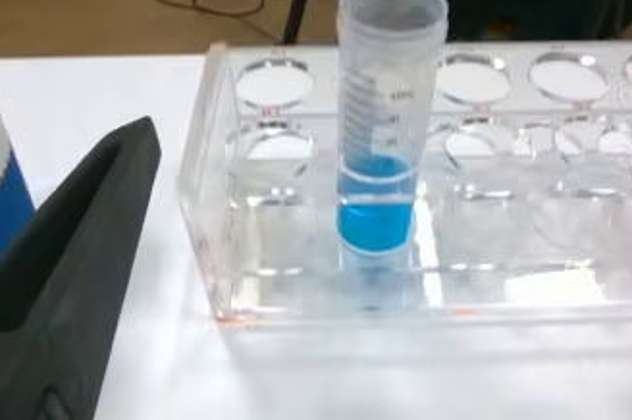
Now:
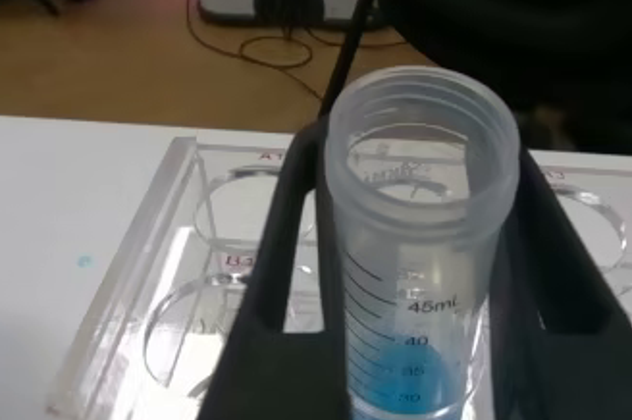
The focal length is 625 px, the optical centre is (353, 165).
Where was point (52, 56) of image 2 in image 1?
[5, 22]
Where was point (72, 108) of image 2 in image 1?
hidden
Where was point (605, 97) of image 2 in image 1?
[540, 16]
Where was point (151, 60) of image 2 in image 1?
[105, 18]
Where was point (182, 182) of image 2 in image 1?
[223, 68]
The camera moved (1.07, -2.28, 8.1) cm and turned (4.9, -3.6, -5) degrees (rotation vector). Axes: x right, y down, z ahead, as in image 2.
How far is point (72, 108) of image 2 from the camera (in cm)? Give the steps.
In image 1: hidden, so can't triangulate
Depth by eye ~ 151.7 cm
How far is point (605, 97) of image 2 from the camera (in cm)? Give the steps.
In image 1: (540, 16)
Lens distortion: small
With the camera's turn undone = (540, 16) rotated by (-4.9, 3.6, 5) degrees = (590, 87)
Shift in x = 590 - 605 = -15 px
Pixels from centre = 590 - 353 = 237 px
Depth = (focal length * move right - pixels from centre * move ahead) / shift = (625 * 1.07 - 237 * 8.1) / (-15) = (668.75 - 1919.7) / (-15) = -1250.95 / (-15) = 83.4 cm
